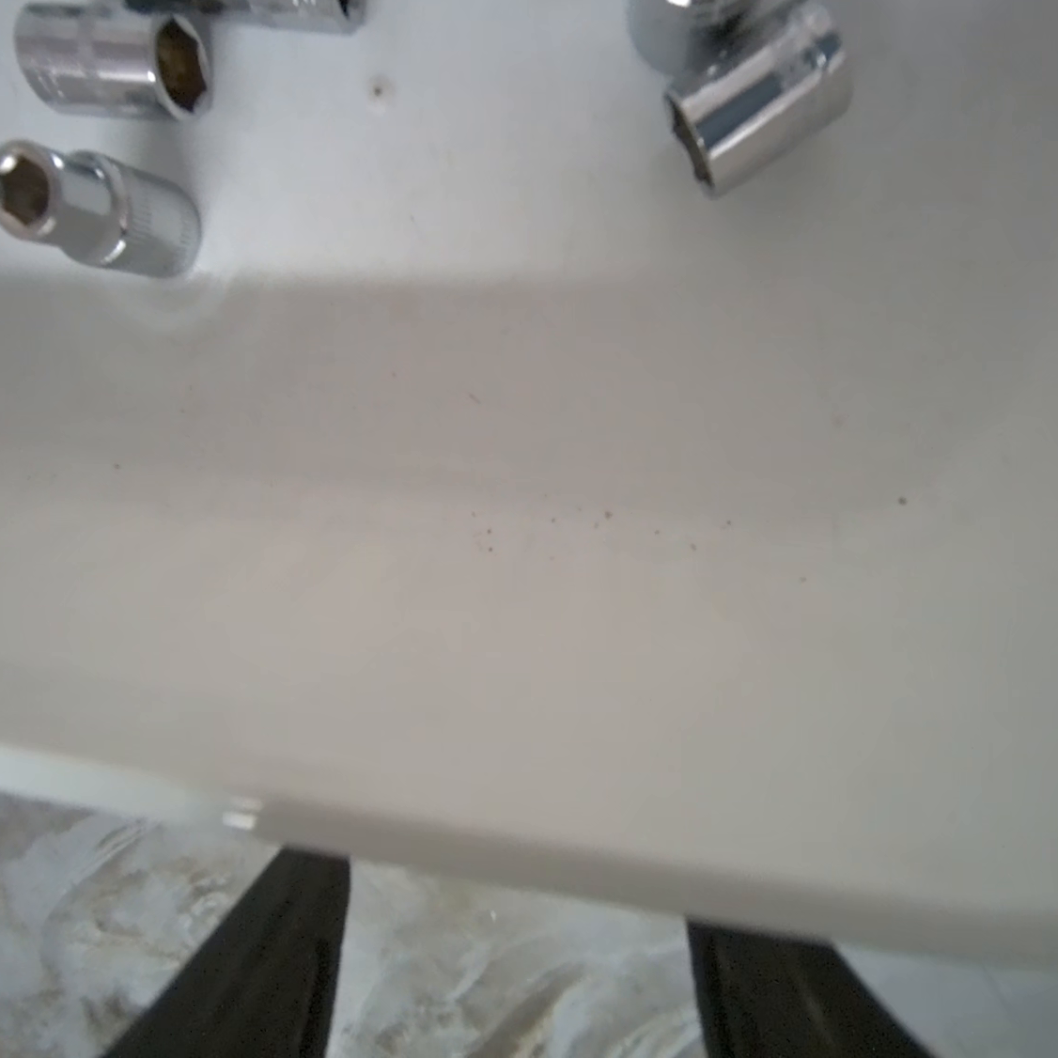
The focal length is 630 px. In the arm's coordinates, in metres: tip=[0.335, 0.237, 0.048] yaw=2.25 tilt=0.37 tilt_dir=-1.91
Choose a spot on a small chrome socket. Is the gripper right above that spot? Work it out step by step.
Small chrome socket: at (76, 202)
Where the gripper would land: (553, 739)
Error right in the image ≈ -0.068 m
Error up in the image ≈ 0.089 m
Image right, in the arm's axes = (cos(yaw), sin(yaw)) = (cos(2.25), sin(2.25)) = (-0.628, 0.778)
Image up, in the arm's axes = (-sin(yaw), cos(yaw)) = (-0.778, -0.628)
Move = error right × image right + error up × image up = -0.068 × (-0.628, 0.778) + 0.089 × (-0.778, -0.628) = (-0.027, -0.109) m
New position = tip + move = (0.335, 0.237) + (-0.027, -0.109) = (0.308, 0.128) m
Length of the move = √((-0.027)² + (-0.109)²) = 0.112 m
Lined up (within 0.02 m)? 0.112 ≥ 0.02, so no
